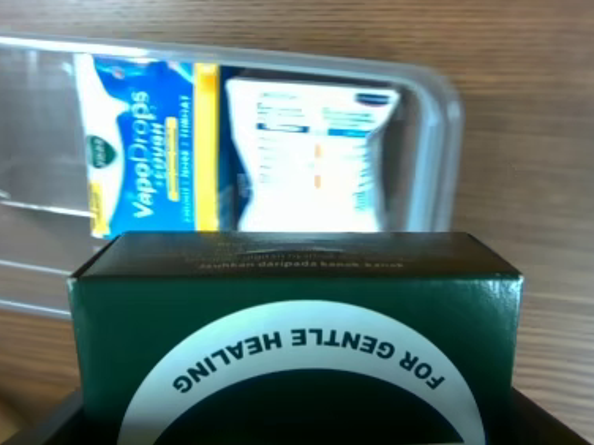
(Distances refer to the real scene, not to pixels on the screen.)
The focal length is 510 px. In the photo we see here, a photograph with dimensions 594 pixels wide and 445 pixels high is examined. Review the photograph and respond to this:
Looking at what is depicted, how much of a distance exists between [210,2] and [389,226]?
0.164 metres

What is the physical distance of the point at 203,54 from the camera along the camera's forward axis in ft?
0.952

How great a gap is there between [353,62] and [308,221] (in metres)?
0.091

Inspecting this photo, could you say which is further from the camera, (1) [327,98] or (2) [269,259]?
(1) [327,98]

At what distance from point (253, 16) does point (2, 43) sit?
159 millimetres

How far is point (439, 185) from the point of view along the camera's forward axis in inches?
11.54

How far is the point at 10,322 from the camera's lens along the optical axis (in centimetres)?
39.9

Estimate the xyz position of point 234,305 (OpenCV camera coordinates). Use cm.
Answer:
(-0.9, 1.1, 7.2)

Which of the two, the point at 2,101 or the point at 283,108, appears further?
the point at 2,101

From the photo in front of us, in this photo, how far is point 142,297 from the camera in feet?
0.234

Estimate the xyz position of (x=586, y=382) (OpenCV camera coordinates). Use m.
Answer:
(0.186, 0.103, 0.325)

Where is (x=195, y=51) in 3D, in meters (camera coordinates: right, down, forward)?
(-0.058, -0.098, 0.290)

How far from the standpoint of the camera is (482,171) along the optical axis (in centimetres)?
28.5

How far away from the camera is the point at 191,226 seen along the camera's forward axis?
29.5 centimetres

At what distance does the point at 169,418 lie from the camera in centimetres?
7.6

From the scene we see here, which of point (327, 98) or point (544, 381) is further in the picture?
point (544, 381)

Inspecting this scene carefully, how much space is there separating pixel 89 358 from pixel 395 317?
4.4cm

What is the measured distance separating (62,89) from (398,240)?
0.950 ft

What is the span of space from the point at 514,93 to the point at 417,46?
0.187 feet

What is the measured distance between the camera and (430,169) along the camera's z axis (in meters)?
0.290

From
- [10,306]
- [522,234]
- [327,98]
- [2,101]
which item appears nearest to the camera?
[327,98]

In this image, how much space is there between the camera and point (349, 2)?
26.4 cm

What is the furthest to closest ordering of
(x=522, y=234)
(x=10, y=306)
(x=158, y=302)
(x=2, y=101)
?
(x=10, y=306) > (x=2, y=101) > (x=522, y=234) > (x=158, y=302)
